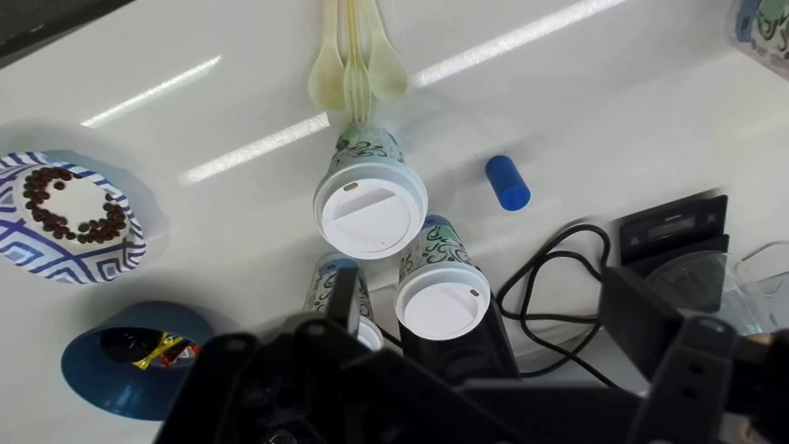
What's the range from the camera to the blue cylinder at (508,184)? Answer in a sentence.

Relative to the camera, the blue cylinder at (508,184) sits at a depth of 0.426 meters.

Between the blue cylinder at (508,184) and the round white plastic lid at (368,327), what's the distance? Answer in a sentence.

Taking depth into account, the blue cylinder at (508,184) and the round white plastic lid at (368,327) are 0.192 meters apart.

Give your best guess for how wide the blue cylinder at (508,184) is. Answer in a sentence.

Side to side, the width of the blue cylinder at (508,184) is about 0.028 meters.

